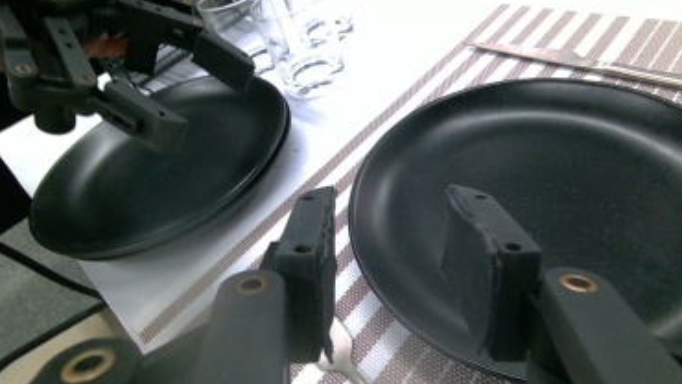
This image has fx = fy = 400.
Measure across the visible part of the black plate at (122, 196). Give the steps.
Actual size ≈ 20.2 cm
Edges: (37, 237), (284, 101)
Apparent size = √((284 - 37)² + (237 - 101)²) = 282 px
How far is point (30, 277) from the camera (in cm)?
133.2
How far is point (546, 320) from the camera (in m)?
0.069
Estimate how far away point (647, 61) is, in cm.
30.9
